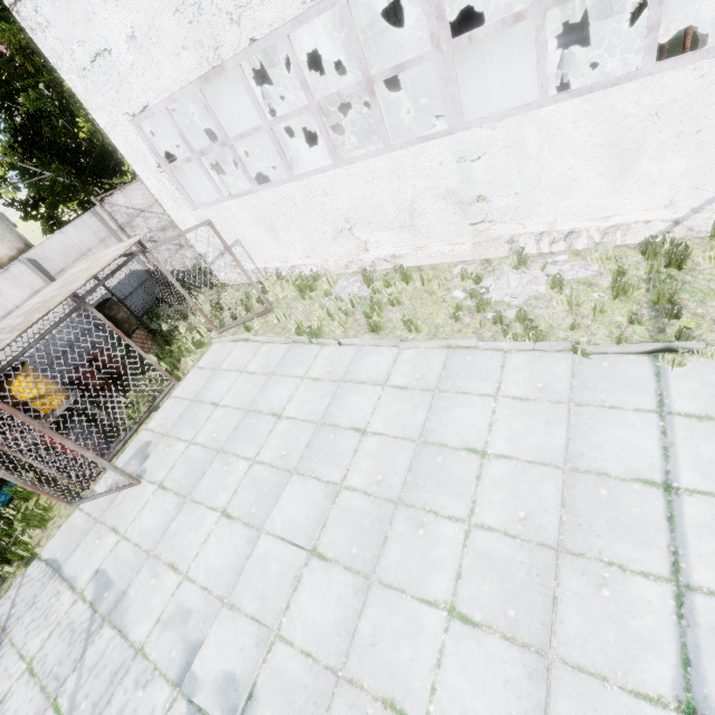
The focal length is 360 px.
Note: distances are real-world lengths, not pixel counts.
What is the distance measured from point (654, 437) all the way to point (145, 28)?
11.4 metres

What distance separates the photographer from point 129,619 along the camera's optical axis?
18.0 ft

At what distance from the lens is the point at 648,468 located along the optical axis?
421cm

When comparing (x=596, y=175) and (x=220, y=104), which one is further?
(x=220, y=104)

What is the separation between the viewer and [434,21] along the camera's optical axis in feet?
18.0

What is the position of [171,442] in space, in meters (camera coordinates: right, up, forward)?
(-4.17, -1.92, 8.02)

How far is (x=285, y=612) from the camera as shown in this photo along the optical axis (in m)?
4.68

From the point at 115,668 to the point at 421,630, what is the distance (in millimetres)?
4464

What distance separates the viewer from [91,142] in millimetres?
13781

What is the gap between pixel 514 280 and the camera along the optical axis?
7.11m

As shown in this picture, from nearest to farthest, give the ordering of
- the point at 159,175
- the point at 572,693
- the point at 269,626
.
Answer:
the point at 572,693 → the point at 269,626 → the point at 159,175

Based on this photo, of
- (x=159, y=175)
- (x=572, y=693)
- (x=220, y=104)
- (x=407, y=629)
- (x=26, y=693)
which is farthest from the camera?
(x=220, y=104)

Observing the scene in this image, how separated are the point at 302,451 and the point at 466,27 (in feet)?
38.6

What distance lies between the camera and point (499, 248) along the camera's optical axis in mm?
7852

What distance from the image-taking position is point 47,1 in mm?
7629

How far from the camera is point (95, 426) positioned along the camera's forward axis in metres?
9.69

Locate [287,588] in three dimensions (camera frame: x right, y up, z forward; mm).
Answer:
(-942, -3113, 4824)

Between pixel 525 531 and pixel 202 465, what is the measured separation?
586cm

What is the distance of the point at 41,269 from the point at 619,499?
622 inches

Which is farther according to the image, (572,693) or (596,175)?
(596,175)

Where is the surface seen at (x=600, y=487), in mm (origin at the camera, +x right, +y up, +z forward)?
(2899, -1553, 4266)

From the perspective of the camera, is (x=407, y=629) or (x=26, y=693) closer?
(x=407, y=629)

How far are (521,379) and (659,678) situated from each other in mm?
3548
